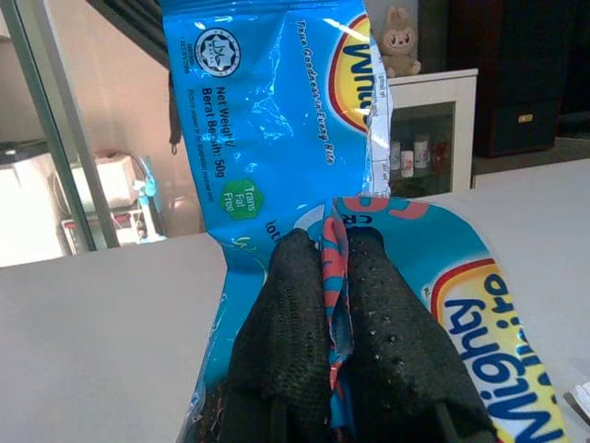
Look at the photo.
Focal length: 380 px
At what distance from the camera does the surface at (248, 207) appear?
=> 11.6 cm
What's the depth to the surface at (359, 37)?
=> 12.0 cm
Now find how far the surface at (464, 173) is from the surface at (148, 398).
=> 104.6 cm
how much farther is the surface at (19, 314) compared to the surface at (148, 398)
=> 12.9 cm
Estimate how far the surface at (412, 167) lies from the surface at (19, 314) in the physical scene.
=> 98.6 cm
